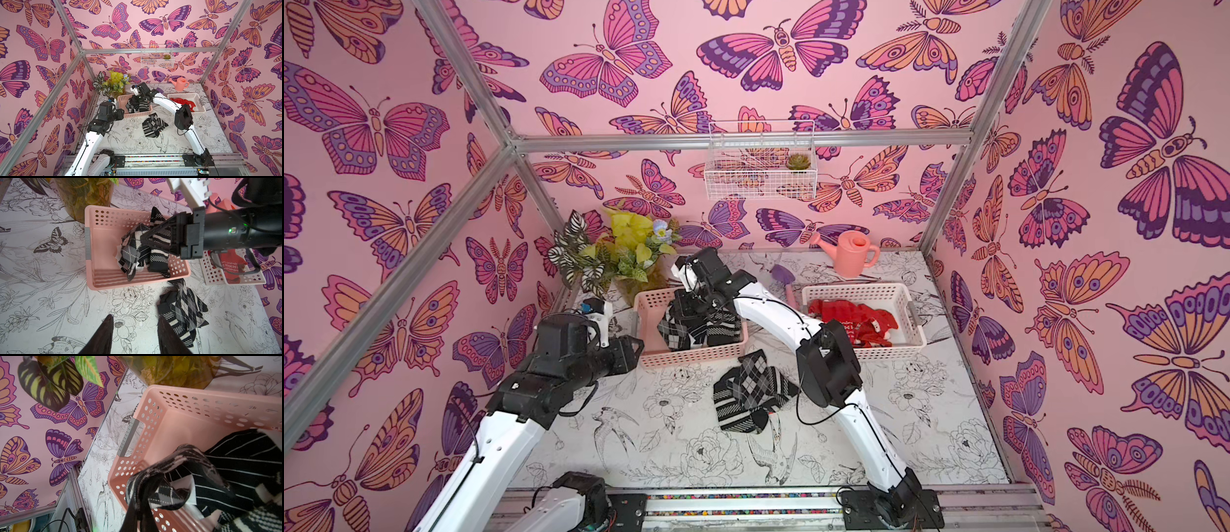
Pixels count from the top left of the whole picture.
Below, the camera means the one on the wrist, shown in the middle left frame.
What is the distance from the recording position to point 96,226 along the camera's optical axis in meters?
0.324

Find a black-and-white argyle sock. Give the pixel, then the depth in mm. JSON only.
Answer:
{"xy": [131, 254], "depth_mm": 222}

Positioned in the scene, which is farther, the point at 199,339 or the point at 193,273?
the point at 193,273

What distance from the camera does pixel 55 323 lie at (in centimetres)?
22.9

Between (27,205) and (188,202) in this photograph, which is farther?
(27,205)

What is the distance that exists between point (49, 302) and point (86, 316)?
91 millimetres

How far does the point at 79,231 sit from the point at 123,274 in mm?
188

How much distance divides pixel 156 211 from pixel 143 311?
0.974 feet

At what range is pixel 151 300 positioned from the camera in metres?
0.326

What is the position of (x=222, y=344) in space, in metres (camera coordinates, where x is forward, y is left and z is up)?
(0.369, -0.326, -0.283)

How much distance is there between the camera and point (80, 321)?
0.246 m

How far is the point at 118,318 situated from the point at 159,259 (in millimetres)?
208

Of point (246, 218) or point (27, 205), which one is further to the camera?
point (27, 205)

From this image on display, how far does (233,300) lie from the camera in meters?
0.462

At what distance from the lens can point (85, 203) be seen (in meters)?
0.260

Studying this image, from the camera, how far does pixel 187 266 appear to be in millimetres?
313

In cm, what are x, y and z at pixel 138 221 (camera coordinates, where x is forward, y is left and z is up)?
(34.5, -0.6, 13.9)

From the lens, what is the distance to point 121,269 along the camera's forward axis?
318mm

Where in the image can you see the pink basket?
(130, 283)
